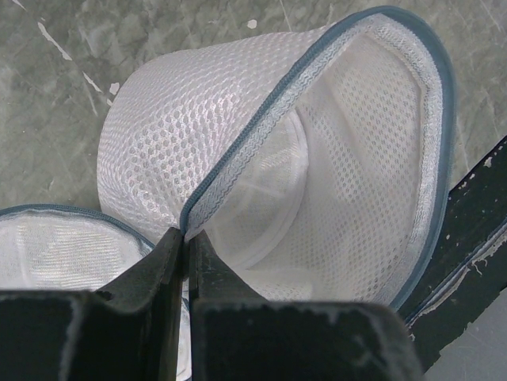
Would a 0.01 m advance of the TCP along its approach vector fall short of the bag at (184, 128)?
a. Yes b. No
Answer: a
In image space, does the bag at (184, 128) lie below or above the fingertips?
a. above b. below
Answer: a
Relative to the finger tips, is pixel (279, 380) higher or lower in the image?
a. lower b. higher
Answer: a
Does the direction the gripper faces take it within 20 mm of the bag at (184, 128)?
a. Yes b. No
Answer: b
